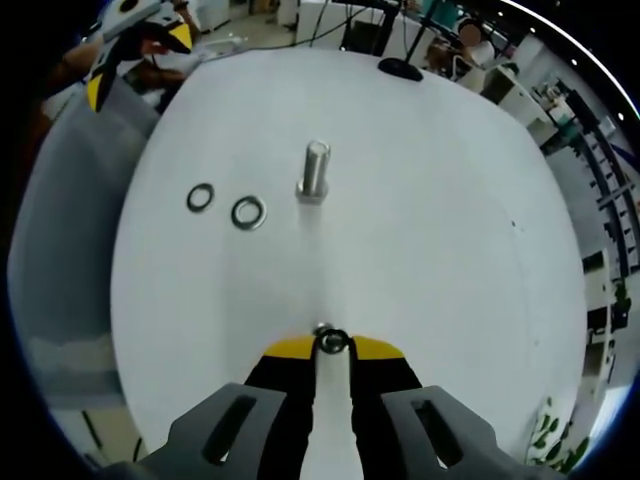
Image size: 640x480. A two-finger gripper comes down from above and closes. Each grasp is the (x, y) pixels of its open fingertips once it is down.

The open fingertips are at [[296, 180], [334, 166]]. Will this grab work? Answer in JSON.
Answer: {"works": true}

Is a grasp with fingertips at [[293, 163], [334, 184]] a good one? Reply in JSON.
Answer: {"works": true}

